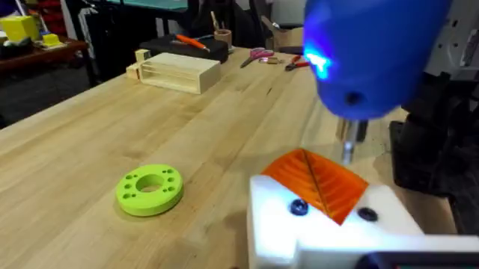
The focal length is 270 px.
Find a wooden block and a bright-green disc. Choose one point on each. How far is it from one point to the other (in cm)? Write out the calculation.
Wooden block: pixel (176, 71), depth ≈ 68.4 cm
Bright-green disc: pixel (150, 190), depth ≈ 39.0 cm
Offset across the image ≈ 24.3 cm
Depth offset = 68.4 − 39.0 = 29.4 cm
Straight-line distance = √(offset across the image² + depth offset²) = √(24.3² + 29.4²) = 38.1 cm
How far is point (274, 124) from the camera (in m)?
0.556
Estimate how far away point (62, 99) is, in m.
2.533
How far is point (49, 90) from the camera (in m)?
2.726
